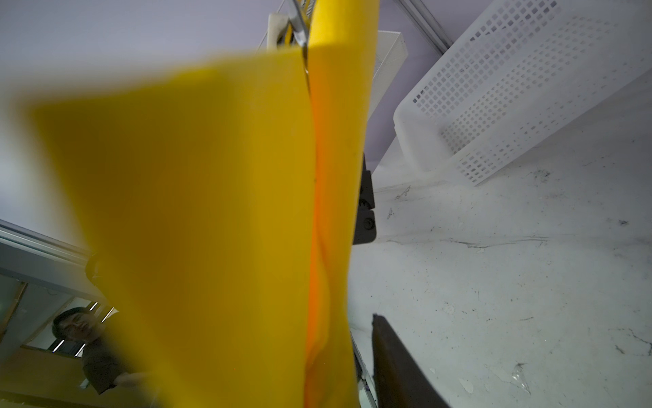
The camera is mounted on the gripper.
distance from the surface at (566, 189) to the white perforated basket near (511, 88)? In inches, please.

It's about 8.9 inches.

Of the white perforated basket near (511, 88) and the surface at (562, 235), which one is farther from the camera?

I think the white perforated basket near (511, 88).

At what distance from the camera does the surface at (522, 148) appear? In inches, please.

Roughly 13.2 inches.

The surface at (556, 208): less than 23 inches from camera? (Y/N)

Y.

